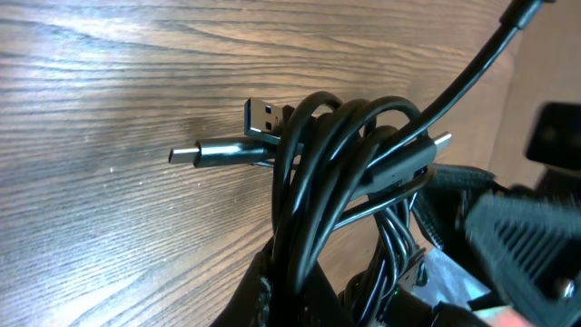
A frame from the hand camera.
Q: Need depth of point x=21, y=159 from the camera. Answer in metres. Number only.
A: 0.148
Q: Find the real distance, not the image one, between point x=56, y=92 and point x=36, y=261. Answer in metres. Number only.
A: 0.095
Q: Which of these two is further from the camera: point x=222, y=206, point x=242, y=289?
A: point x=222, y=206
Q: How far do you reckon point x=241, y=32 is from point x=36, y=71? Answer in metres. Number only.
A: 0.122
